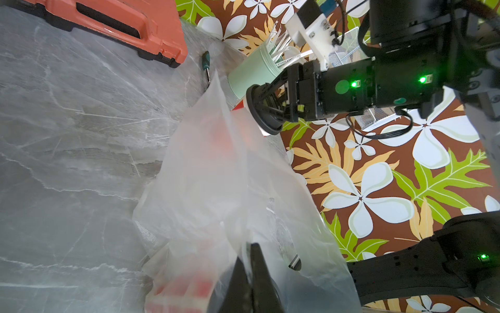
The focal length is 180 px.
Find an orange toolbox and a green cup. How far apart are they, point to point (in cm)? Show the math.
Orange toolbox: pixel (143, 23), depth ~ 32.5 cm
Green cup: pixel (257, 71), depth ~ 50.8 cm
Offset in the image plane ~ 22.3 cm
Depth offset = 50.8 - 32.5 = 18.3 cm
Straight-line distance = sqrt(offset in the image plane**2 + depth offset**2) = sqrt(22.3**2 + 18.3**2) = 28.8 cm
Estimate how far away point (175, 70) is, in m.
0.42
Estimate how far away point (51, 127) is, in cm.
22.5
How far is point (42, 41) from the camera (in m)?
0.25
